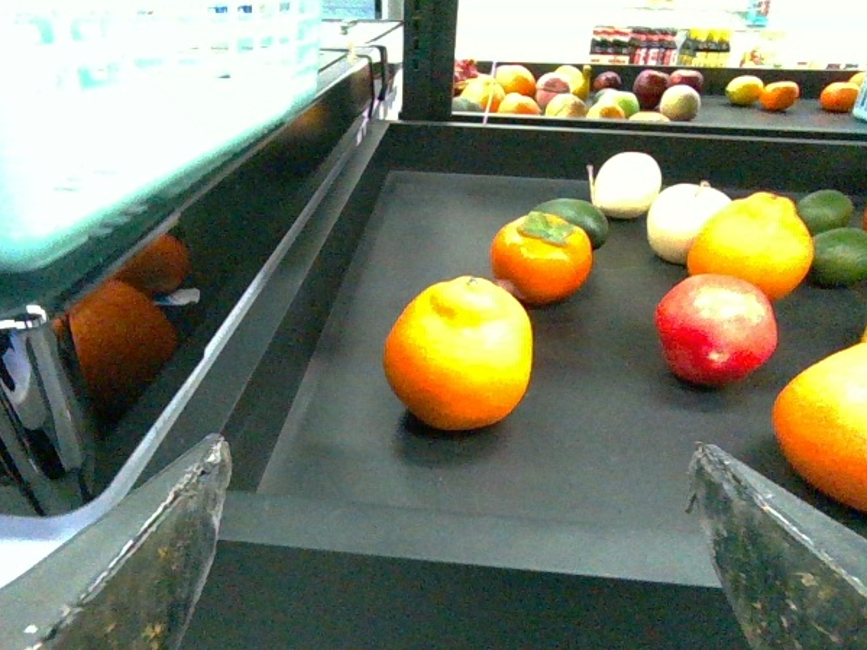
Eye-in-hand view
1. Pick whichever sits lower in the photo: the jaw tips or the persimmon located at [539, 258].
the jaw tips
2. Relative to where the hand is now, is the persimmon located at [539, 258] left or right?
right
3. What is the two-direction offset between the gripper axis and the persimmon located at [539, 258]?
4.1in to the right; 4.7in down
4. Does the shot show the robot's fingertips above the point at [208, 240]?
no
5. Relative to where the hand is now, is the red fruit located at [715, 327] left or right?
right
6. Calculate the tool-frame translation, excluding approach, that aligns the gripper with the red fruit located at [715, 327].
7.7in to the right; 4.6in down
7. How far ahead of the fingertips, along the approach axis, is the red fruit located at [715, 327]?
around 10.1in
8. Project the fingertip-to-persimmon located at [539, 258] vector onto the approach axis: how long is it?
around 15.1in
